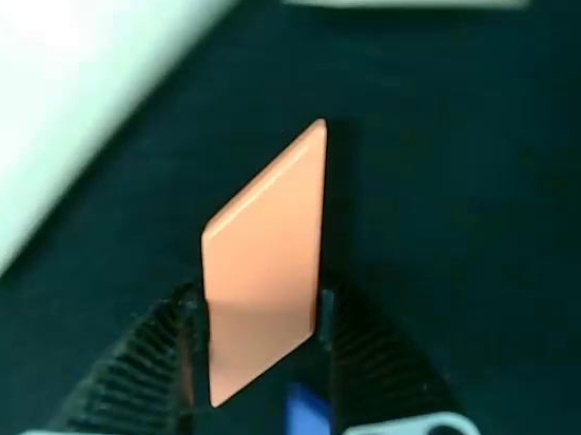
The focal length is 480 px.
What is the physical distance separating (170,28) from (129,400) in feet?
0.231

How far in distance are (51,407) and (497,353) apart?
0.129 meters

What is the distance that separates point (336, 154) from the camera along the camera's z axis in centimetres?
10.9

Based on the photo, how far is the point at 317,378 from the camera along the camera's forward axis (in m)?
0.137

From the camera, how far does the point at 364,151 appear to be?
0.359 ft

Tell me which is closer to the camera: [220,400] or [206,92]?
[206,92]

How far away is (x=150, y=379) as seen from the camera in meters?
0.089

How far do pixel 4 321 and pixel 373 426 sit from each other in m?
0.101

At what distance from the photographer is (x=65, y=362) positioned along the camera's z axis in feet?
0.434

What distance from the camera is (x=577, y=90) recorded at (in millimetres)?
105

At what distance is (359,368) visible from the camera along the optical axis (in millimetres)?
92

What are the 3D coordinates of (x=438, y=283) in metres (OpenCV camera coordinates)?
(0.039, 0.017, 0.125)

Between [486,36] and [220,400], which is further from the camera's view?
[220,400]

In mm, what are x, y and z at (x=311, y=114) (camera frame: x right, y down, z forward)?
(5, -23, 105)

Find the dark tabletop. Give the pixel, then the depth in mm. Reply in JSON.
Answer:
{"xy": [488, 190], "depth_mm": 114}

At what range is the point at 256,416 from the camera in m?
0.142

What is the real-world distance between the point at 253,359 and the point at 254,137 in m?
0.057

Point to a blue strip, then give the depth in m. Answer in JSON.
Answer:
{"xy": [306, 431], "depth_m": 0.136}

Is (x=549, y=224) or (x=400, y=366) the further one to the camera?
(x=549, y=224)
